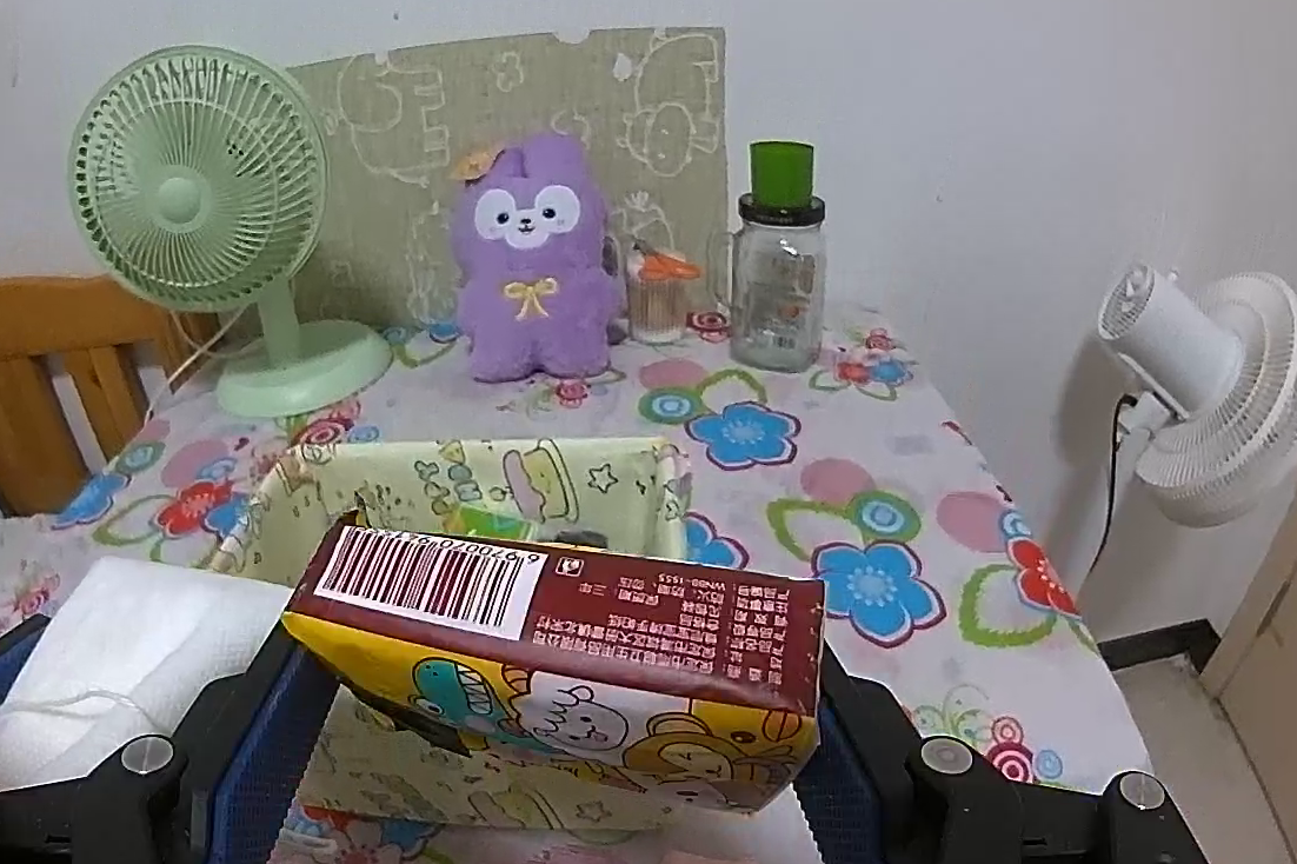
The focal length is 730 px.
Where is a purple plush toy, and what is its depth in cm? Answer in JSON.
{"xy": [541, 299], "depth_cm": 58.6}
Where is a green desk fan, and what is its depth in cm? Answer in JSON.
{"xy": [195, 187], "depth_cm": 45.5}
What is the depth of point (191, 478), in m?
0.526
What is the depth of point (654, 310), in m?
0.638
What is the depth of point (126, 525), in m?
0.478
